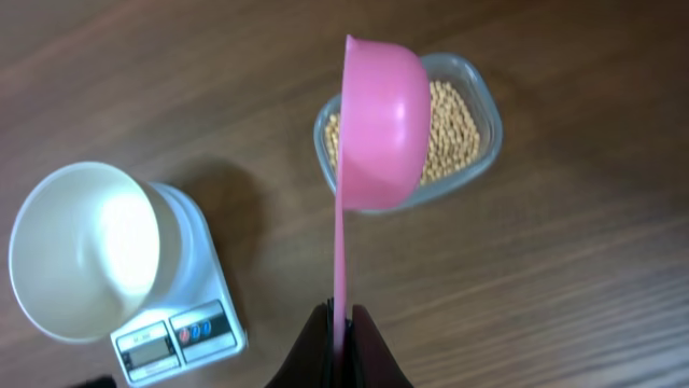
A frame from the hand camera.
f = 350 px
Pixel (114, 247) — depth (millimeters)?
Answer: Around 395 mm
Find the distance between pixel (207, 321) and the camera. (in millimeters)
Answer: Around 384 mm
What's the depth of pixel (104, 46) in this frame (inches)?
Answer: Around 19 in
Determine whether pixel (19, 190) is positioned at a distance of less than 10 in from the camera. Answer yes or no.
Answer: No
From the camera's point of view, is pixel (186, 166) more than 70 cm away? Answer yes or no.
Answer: No
